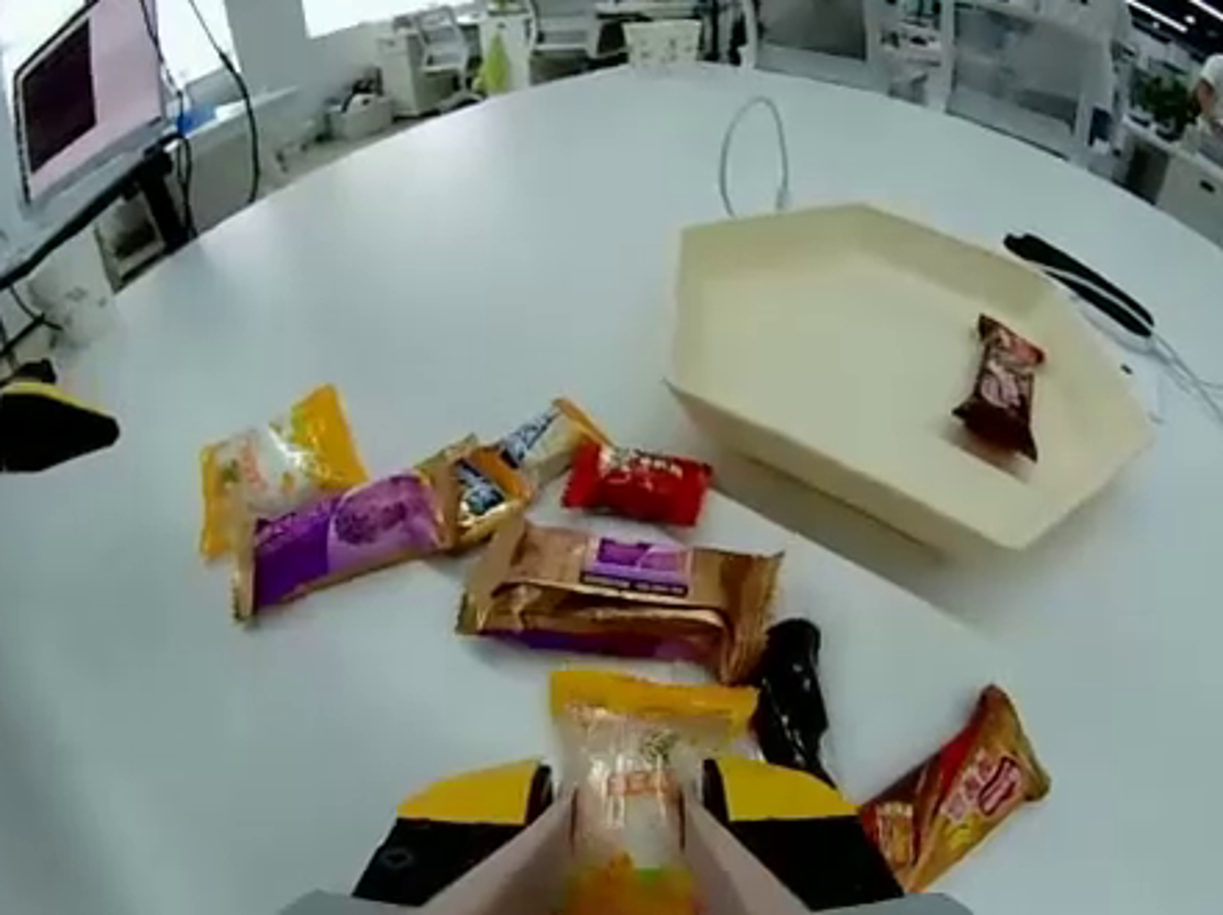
Query: Which one is closer to the lens, the purple packet at 342,539 or the cream container, in this image?
Result: The purple packet
Query: Between the yellow-orange packet at 275,467 and the orange-red packet at 955,791, which is further from where the shot was taken?
Result: The yellow-orange packet
Query: How long is it, the brown wrapper?
Result: About 82 millimeters
Query: For the yellow snack packet at 628,838 and the brown wrapper, which is farther from the camera?
Result: The brown wrapper
Query: nearer the camera? the red packet at 639,481 or the small black packet at 791,697
Result: The small black packet
